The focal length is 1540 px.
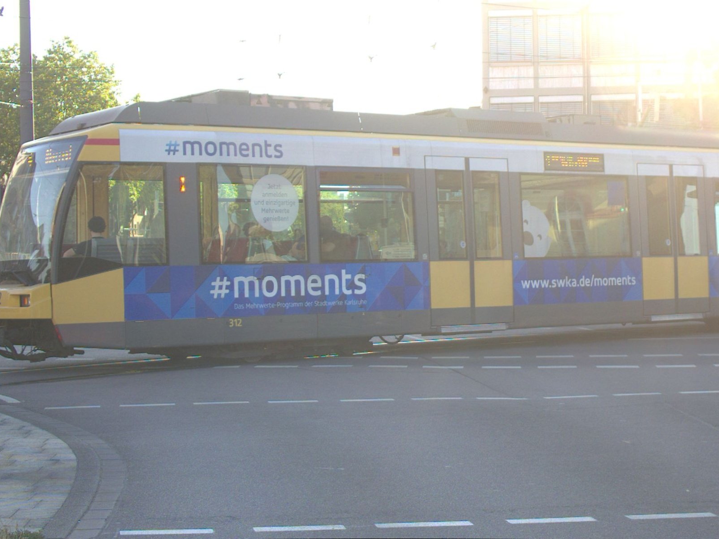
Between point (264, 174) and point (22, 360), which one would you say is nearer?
point (22, 360)

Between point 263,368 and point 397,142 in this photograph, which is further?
point 397,142

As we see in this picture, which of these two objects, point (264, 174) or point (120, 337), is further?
point (264, 174)

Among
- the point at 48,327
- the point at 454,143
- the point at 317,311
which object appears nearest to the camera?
the point at 48,327

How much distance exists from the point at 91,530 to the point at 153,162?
10868 millimetres

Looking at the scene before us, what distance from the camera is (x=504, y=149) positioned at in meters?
21.9

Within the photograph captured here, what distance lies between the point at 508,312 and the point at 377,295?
2.34 meters

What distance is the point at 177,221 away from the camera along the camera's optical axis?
61.6 feet

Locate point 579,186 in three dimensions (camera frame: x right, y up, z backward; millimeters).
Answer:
(3756, 1409, -26150)

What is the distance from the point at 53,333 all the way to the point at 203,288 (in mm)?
1946

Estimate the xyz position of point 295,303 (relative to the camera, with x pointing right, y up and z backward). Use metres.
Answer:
(-0.82, -0.44, -19.67)

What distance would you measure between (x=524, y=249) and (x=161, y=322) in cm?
592

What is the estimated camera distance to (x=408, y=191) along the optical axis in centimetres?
2085

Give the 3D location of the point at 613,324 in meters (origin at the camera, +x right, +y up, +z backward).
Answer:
(3.81, -0.81, -23.10)

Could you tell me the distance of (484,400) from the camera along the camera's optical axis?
15104 millimetres

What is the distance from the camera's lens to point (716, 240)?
80.6ft

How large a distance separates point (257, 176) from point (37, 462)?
8860 mm

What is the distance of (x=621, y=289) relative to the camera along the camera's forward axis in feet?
76.1

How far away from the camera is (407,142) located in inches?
825

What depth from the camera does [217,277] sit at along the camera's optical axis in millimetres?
19019

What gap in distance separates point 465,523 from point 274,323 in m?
11.1

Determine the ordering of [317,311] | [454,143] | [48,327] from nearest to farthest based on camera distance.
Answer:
1. [48,327]
2. [317,311]
3. [454,143]

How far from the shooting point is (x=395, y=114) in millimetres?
21126
